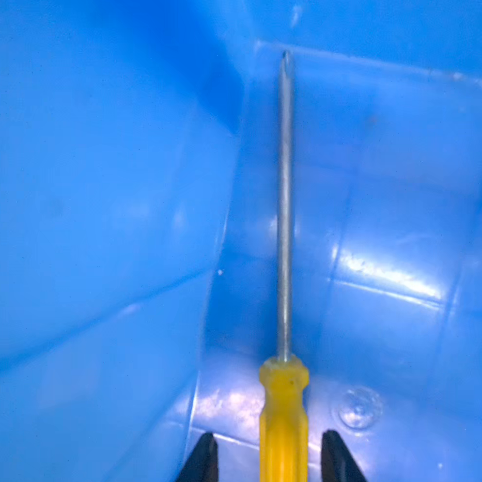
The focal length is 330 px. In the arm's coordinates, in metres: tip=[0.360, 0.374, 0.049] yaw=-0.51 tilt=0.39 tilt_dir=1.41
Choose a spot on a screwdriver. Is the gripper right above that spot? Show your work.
Screwdriver: at (285, 374)
Where the gripper would land: (261, 415)
Offset right in the picture ≈ 0.008 m
Offset up in the picture ≈ 0.012 m
Picture right, in the arm's axes = (cos(yaw), sin(yaw)) = (cos(-0.51), sin(-0.51)) = (0.873, -0.488)
Picture up, in the arm's axes = (-sin(yaw), cos(yaw)) = (0.488, 0.873)
Move = offset right · picture right + offset up · picture up = 0.008 · (0.873, -0.488) + 0.012 · (0.488, 0.873) = (0.013, 0.007) m
Goal = tip + move = (0.360, 0.374) + (0.013, 0.007) = (0.373, 0.381) m
Length of the move = √(0.013² + 0.007²) = 0.015 m
Lined up (within 0.02 m)? 0.015 < 0.02, so yes
